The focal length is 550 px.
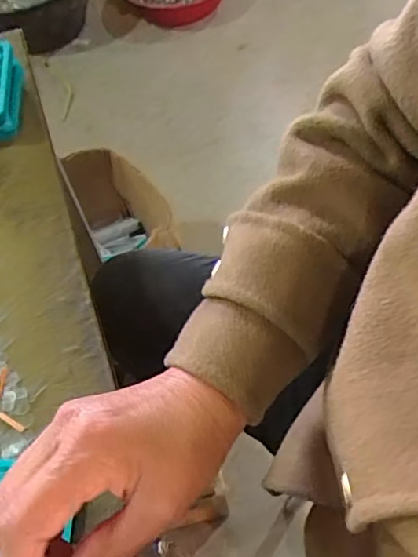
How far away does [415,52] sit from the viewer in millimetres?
275

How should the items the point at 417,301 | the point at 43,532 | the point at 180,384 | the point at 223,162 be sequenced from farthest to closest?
the point at 223,162
the point at 180,384
the point at 417,301
the point at 43,532

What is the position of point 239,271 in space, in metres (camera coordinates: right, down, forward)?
(0.016, -0.003, 0.290)

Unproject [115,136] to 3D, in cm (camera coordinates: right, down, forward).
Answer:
(-25.7, -38.7, 153.8)

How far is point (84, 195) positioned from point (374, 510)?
3.340ft

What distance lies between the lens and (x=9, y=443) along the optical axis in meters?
0.35

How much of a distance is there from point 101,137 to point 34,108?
3.455 feet

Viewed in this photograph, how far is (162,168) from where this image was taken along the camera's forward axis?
153.7 cm

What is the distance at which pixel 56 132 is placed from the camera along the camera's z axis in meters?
1.52

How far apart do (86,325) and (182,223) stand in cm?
92.2

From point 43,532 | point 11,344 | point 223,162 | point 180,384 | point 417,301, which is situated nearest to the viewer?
point 43,532

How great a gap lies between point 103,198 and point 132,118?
0.48m

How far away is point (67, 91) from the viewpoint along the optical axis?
155.9 centimetres

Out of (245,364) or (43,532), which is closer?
(43,532)

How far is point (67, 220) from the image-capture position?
440 millimetres

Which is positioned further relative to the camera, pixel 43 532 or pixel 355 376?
pixel 355 376

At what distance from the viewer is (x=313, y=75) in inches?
61.43

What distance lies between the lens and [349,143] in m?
0.31

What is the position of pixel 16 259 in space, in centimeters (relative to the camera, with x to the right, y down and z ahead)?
(-14.9, -1.4, 42.7)

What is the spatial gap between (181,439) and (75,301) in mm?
185

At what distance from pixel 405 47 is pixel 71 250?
0.875 feet

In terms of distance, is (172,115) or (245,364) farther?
(172,115)

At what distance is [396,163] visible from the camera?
303mm
